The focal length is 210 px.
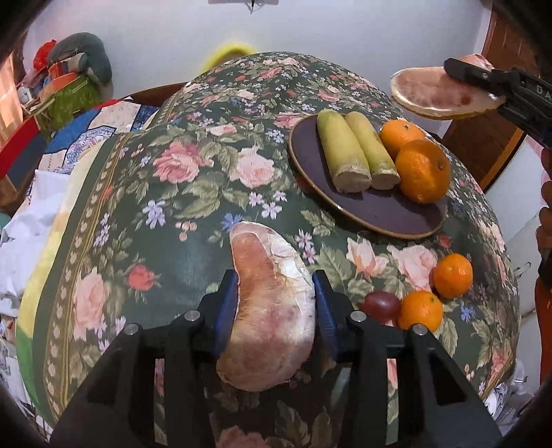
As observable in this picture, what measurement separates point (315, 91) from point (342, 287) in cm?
43.8

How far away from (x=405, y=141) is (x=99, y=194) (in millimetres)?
348

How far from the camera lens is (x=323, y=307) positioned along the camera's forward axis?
0.294 ft

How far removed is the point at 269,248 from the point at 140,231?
94 millimetres

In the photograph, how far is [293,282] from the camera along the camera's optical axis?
10.9cm

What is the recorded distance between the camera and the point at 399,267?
14.5cm

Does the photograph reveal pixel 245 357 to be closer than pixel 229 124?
Yes

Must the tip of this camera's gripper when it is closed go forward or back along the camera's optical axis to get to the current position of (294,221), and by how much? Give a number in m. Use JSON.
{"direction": "forward", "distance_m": 0.028}

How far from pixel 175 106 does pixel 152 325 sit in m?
0.456

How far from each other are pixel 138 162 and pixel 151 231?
96mm

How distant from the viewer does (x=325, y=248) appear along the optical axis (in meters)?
0.152

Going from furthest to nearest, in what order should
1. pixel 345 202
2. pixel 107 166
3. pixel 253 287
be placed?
pixel 107 166
pixel 345 202
pixel 253 287

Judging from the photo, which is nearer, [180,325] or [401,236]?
[180,325]

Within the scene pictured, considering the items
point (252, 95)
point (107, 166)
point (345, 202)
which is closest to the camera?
point (345, 202)

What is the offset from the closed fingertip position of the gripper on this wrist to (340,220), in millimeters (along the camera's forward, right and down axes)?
(40, 53, -36)

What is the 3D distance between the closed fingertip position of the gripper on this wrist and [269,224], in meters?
0.040

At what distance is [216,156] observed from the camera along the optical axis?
0.183 metres

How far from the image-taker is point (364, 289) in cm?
13.3

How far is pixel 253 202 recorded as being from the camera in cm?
16.3

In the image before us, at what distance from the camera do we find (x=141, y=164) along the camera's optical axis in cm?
17.0

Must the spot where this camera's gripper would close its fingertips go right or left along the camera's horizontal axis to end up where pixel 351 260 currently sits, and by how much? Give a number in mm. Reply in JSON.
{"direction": "right", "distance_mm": 55}

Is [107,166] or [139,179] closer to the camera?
[139,179]

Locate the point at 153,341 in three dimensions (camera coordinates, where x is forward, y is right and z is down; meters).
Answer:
(0.061, -0.047, 0.046)

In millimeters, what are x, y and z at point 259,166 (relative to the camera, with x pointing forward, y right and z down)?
(189, -15, -51)

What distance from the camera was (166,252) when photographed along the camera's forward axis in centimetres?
12.4

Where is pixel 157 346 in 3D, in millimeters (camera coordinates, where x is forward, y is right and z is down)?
(60, -44, 46)

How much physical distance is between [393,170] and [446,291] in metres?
0.119
